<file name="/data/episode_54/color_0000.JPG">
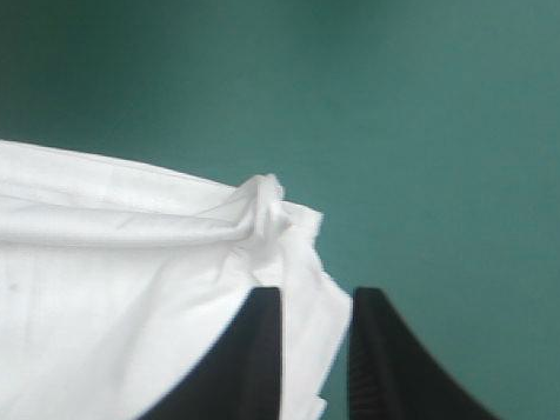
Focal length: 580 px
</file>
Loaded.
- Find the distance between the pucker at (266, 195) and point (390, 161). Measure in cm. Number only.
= 8.0
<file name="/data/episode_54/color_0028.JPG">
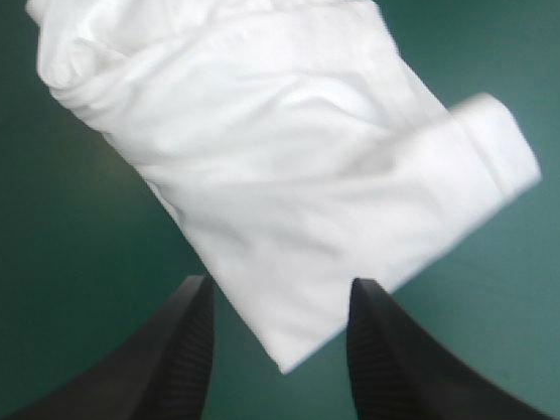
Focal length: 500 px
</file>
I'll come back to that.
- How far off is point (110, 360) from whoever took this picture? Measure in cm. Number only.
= 8.3
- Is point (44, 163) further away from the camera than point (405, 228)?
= Yes
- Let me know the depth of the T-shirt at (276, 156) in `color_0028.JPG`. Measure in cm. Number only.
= 28.4
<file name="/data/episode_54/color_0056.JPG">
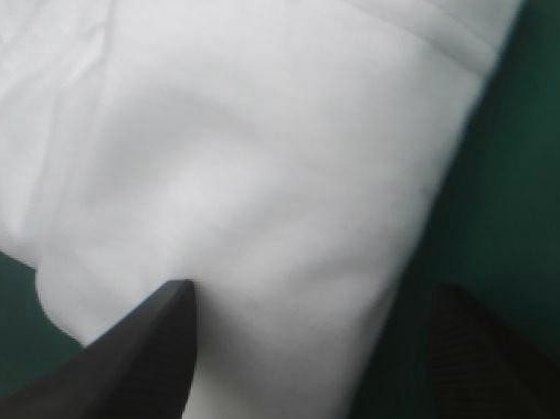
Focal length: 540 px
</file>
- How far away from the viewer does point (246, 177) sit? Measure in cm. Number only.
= 11.7
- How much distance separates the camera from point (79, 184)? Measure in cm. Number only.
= 14.0
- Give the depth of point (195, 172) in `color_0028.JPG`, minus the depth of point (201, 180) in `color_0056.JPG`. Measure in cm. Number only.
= 16.1
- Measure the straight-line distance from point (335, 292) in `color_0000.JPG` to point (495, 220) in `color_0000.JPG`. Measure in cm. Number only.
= 10.6
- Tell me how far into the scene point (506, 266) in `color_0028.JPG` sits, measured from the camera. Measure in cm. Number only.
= 27.1
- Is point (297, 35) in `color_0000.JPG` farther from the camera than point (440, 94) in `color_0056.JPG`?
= Yes
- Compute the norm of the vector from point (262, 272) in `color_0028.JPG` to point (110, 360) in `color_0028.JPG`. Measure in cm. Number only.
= 19.8
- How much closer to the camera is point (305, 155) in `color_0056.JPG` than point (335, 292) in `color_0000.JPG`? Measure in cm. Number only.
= 21.6
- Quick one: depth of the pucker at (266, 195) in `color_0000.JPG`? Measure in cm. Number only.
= 32.7
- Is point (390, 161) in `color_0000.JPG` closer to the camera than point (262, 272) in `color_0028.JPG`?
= No
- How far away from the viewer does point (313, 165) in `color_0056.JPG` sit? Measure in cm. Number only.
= 11.1
